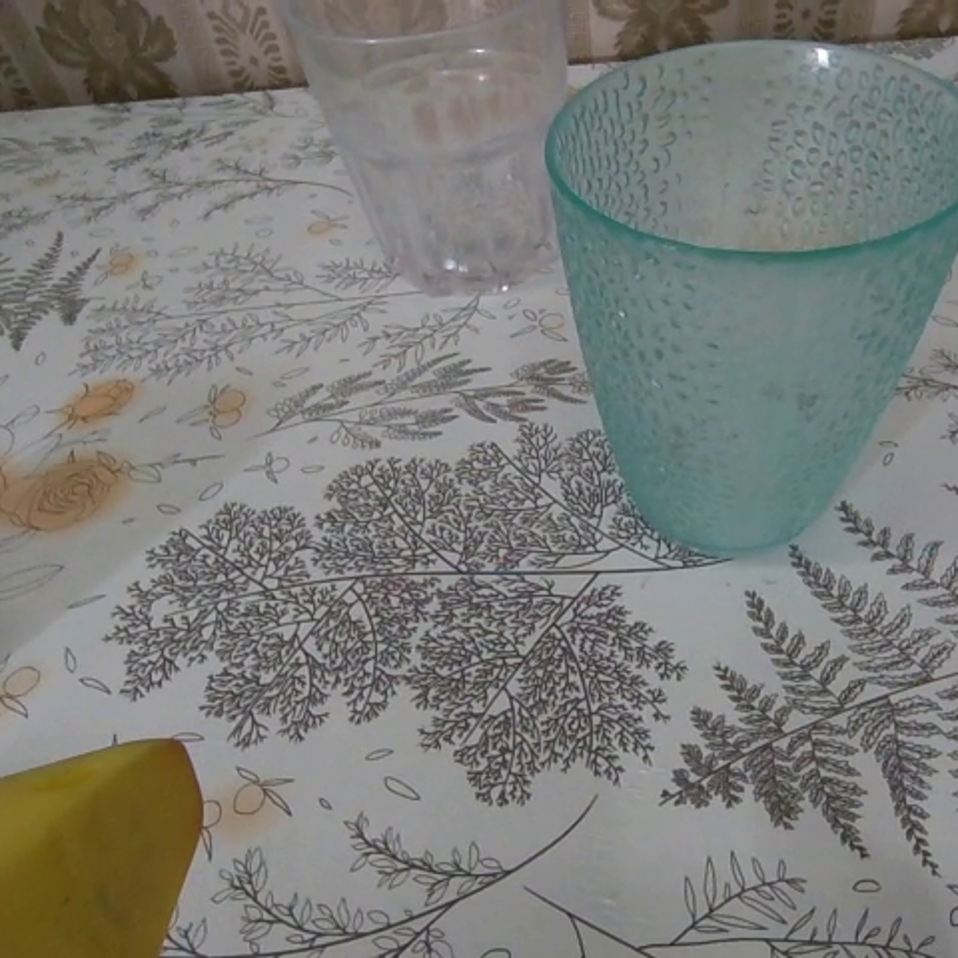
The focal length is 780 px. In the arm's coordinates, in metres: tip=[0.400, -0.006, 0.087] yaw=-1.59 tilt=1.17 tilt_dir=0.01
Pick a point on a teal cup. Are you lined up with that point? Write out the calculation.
Teal cup: at (771, 280)
Where the gripper would land if lowered straight down: (614, 918)
Gap right in the picture ≈ 0.032 m
Gap up in the picture ≈ 0.064 m
Picture right, in the arm's axes = (cos(yaw), sin(yaw)) = (cos(-1.59), sin(-1.59)) = (-0.019, -1.000)
Picture up, in the arm's axes = (-sin(yaw), cos(yaw)) = (1.000, -0.019)
Move = gap right × picture right + gap up × picture up = 0.032 × (-0.019, -1.000) + 0.064 × (1.000, -0.019) = (0.063, -0.033) m
Goal = tip + move = (0.400, -0.006) + (0.063, -0.033) = (0.463, -0.039) m
Distance to move = √(0.063² + (-0.033)²) = 0.071 m
Lined up (within 0.02 m)? 0.071 ≥ 0.02, so no
